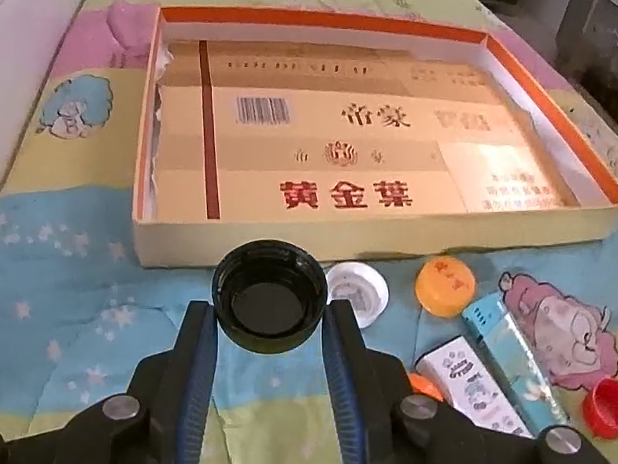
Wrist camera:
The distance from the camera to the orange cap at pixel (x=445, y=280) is 21.8 centimeters.
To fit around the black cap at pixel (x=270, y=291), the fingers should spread 3.0 centimeters.
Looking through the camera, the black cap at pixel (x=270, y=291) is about 12.9 centimeters away.
